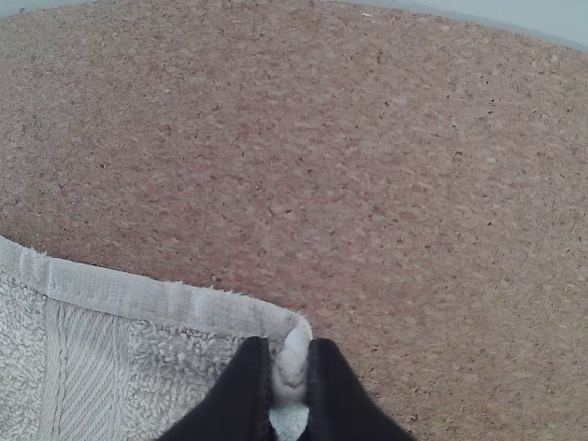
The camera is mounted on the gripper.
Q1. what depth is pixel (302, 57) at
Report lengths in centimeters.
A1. 11.2 cm

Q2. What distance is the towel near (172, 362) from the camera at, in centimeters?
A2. 10.8 cm

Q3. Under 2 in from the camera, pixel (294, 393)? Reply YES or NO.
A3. NO

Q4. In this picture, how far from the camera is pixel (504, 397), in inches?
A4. 3.8 in

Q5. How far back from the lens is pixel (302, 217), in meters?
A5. 0.109 m

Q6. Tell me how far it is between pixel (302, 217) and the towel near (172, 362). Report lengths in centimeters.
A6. 4.3 cm

